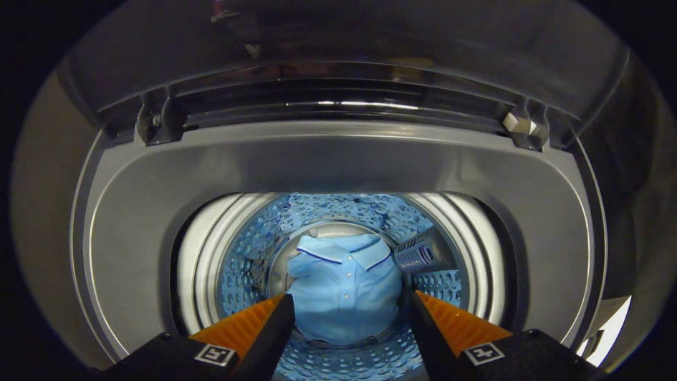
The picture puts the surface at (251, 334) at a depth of 8.9 centimeters.
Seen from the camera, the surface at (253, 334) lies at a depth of 9.0 centimeters.
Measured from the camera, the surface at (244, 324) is 9.9 centimeters away.
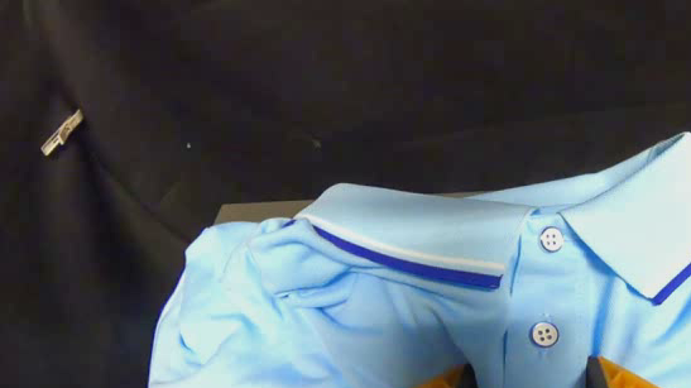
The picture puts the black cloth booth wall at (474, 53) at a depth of 55.5 centimeters.
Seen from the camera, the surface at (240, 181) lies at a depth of 89.1 centimeters.
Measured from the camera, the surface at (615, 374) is 9.6 centimeters away.
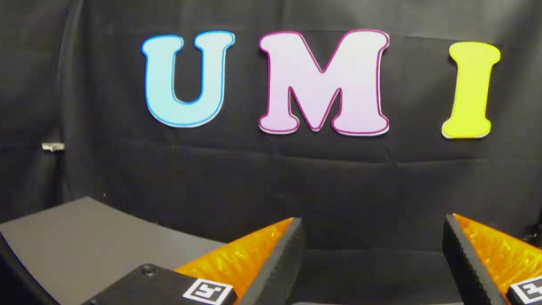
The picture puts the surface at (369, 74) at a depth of 43.5 centimeters.
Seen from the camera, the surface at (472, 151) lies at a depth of 41.5 centimeters.
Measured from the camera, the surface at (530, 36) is 31.6 centimeters away.
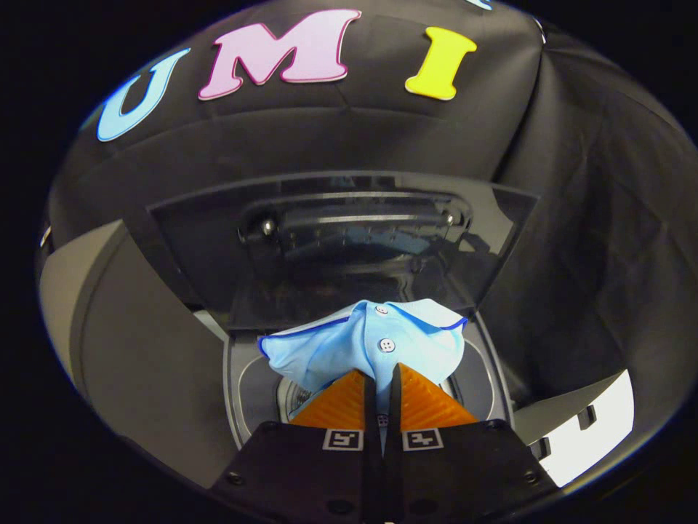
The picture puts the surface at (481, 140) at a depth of 54.4 centimeters.
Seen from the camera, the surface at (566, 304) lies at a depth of 48.0 centimeters.
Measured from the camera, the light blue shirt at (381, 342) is 14.2 centimeters away.
